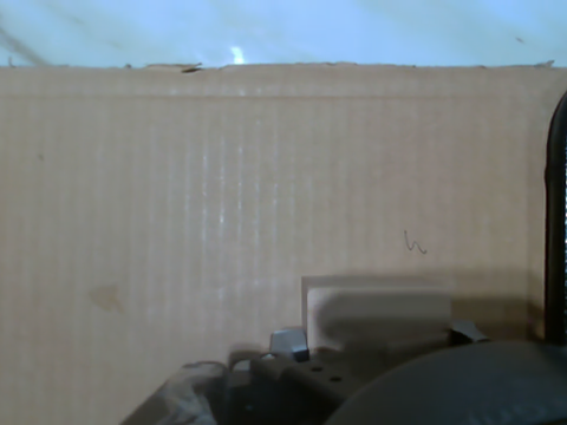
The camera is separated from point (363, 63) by 24.9 cm.
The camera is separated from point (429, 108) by 24.5 cm.
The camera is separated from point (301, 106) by 24.6 cm.
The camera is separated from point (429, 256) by 24.1 cm.
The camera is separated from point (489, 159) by 24.3 cm.
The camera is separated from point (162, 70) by 24.7 cm.
